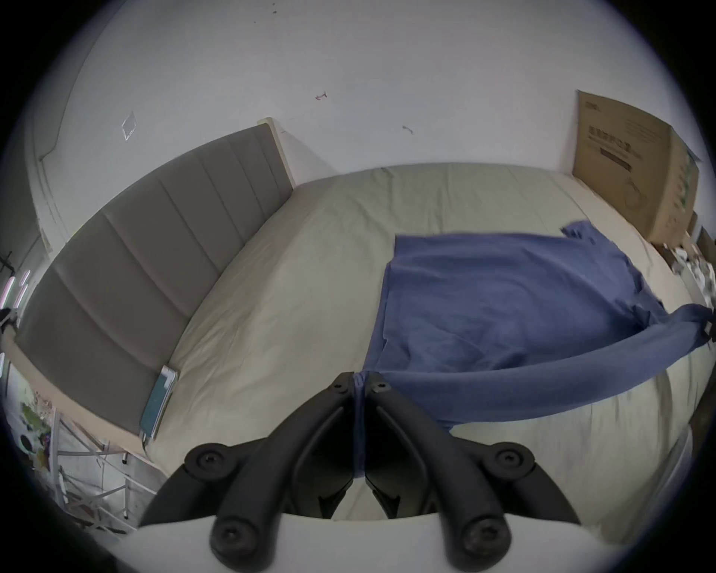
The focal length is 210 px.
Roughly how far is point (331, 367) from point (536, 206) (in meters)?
0.670

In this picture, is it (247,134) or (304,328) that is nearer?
(304,328)

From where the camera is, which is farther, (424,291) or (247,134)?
(247,134)

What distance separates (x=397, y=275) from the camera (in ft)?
1.125

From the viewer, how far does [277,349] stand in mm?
310

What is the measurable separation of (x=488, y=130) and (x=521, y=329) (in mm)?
961

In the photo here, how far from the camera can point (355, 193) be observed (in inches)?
26.96

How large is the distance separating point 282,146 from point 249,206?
452 millimetres

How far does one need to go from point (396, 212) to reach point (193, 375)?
59.6cm

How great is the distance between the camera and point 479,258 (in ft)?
1.019

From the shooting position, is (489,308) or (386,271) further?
(386,271)

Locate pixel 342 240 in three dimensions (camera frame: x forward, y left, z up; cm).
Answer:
(48.4, 3.6, 11.0)

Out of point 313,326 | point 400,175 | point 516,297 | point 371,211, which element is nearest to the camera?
point 516,297

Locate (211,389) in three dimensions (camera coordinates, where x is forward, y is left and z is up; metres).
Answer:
(0.274, 0.246, -0.172)

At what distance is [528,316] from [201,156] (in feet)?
2.676

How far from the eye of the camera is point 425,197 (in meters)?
0.561

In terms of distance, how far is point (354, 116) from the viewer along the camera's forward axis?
72.7cm

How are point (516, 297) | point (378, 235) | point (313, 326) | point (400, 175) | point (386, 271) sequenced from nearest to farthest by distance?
point (516, 297), point (313, 326), point (386, 271), point (378, 235), point (400, 175)

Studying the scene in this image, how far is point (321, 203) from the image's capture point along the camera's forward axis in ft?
2.262

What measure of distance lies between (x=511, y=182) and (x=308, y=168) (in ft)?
2.945

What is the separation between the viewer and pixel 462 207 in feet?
1.596

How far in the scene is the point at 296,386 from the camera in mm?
261

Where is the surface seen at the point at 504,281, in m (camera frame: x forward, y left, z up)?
(0.269, -0.219, 0.009)
